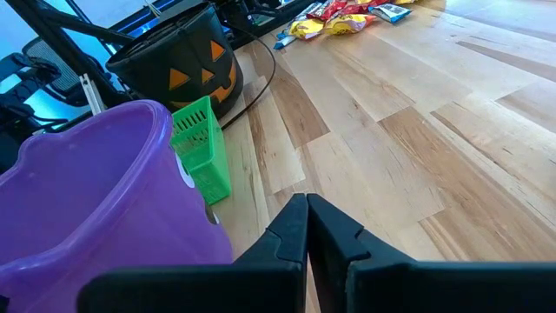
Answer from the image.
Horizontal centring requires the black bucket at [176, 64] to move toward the right.
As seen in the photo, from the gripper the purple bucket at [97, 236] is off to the left.
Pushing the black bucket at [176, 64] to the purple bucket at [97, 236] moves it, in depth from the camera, closer
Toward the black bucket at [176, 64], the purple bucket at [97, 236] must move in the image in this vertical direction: up.
